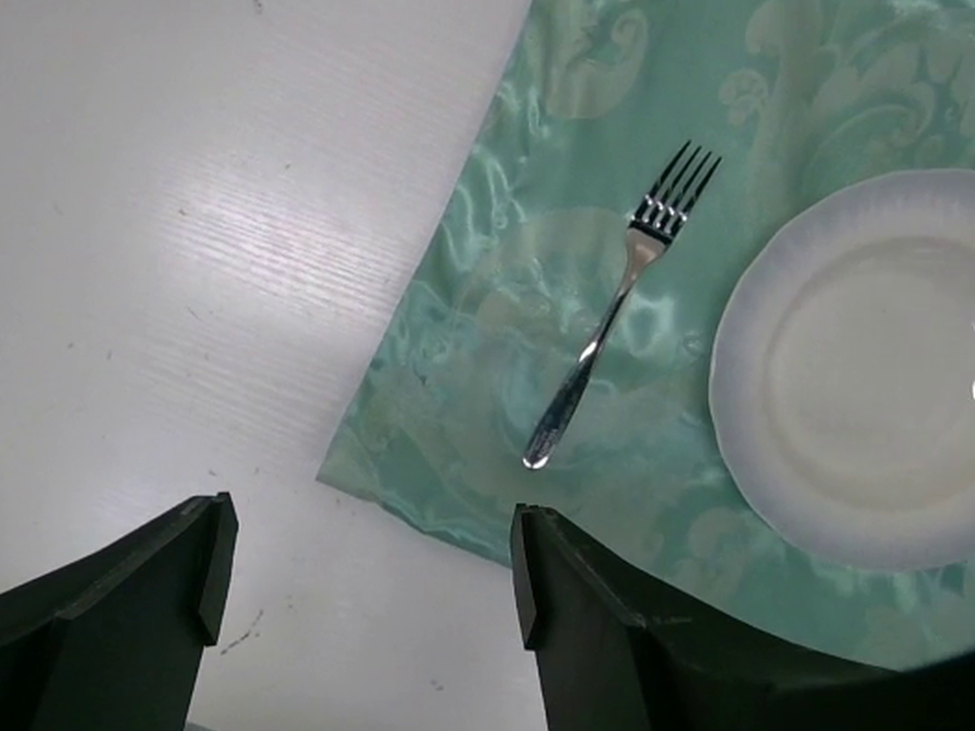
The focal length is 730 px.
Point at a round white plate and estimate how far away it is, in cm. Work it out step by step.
Pixel: (851, 365)
Edges: (850, 187), (850, 563)
Size in pixels = 563 - 187 = 376 px
Real size ≈ 19.5 cm
Distance = focal length × real size / size in pixels = 730 × 19.5 / 376 = 37.9 cm
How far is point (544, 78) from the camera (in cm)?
38.4
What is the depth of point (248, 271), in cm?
40.9
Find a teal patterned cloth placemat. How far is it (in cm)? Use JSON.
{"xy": [824, 87], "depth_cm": 37.9}
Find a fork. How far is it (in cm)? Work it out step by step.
Pixel: (663, 211)
Edges: (523, 453), (700, 148)
Size in pixels = √((700 - 523)² + (453 - 148)²) = 353 px
Real size ≈ 18.9 cm
Distance = focal length × real size / size in pixels = 730 × 18.9 / 353 = 39.1 cm
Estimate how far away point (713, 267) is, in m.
0.396
